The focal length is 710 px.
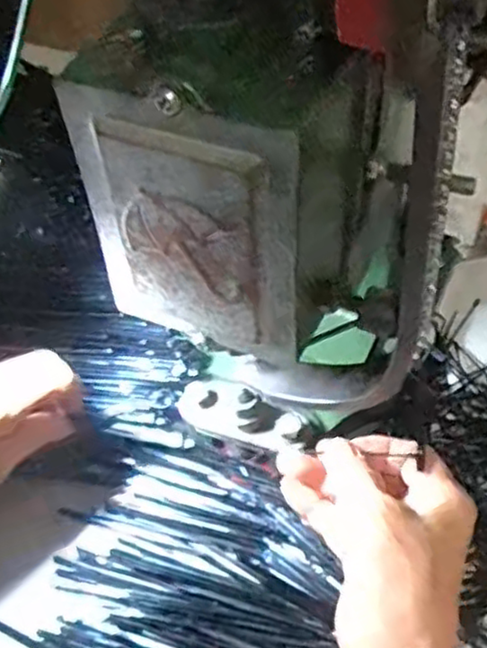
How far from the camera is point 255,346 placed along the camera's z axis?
0.301 metres

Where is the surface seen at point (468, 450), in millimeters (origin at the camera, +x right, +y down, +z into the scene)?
(136, 77, 426)

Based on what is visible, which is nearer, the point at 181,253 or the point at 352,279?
the point at 181,253

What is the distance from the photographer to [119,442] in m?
0.447

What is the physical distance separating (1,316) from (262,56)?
33.9 cm

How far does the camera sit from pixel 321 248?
0.303 m

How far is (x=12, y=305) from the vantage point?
0.510 metres

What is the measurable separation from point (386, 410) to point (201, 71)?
27.7 centimetres

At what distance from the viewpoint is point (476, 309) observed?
515mm

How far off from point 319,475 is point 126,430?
14.5cm

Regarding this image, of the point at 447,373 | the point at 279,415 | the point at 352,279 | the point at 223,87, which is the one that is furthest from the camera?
the point at 447,373

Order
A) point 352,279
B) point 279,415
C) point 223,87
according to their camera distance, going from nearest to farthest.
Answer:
point 223,87 → point 352,279 → point 279,415

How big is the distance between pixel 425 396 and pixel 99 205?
10.63 inches

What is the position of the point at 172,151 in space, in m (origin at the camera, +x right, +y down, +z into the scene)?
(-0.023, -0.057, 0.239)

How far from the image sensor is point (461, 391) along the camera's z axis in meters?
0.462

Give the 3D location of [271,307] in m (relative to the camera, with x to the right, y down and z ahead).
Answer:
(0.011, -0.006, 0.279)

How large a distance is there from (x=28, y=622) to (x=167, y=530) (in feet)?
0.291

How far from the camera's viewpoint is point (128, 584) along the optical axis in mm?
396

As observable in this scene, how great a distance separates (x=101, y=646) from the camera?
0.370 m

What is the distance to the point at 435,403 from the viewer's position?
1.512 feet

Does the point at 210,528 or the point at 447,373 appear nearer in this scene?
the point at 210,528

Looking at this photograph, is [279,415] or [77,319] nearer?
[279,415]

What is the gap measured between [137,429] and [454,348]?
0.221 m
